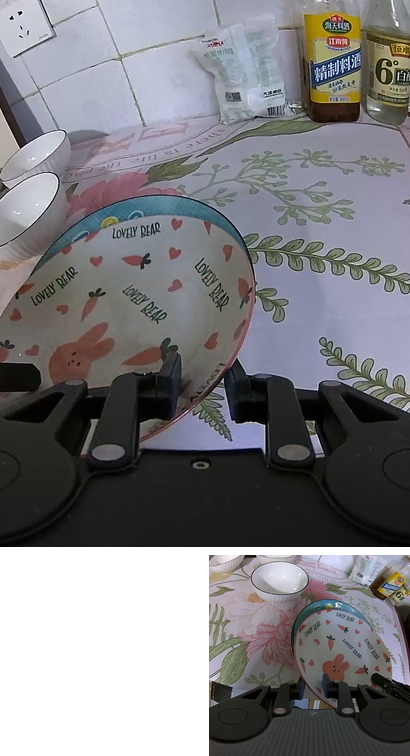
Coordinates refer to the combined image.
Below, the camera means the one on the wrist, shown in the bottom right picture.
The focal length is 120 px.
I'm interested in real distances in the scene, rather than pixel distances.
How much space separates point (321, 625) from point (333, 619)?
0.034 m

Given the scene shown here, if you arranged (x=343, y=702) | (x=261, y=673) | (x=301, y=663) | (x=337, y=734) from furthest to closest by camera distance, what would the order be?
(x=261, y=673) → (x=301, y=663) → (x=343, y=702) → (x=337, y=734)

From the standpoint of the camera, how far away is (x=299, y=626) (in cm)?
18.2

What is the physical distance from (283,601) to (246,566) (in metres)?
0.225

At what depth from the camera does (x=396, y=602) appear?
37.6 cm

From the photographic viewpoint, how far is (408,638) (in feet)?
1.293

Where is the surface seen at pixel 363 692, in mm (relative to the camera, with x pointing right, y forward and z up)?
(42, 81, -30)

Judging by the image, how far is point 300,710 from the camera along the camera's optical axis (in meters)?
0.063

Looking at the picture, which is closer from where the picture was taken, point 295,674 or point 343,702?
point 343,702

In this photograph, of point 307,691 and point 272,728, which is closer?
point 272,728

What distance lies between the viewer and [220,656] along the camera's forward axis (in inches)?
6.73

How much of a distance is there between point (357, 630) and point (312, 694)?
163 mm

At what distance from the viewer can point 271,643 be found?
20.9 cm

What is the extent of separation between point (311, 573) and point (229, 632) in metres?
0.290

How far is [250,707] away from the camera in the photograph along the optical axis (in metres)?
0.061

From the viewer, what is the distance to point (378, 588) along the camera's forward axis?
353 millimetres

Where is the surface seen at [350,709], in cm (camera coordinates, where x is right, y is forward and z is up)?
(2.4, 6.2, -3.3)

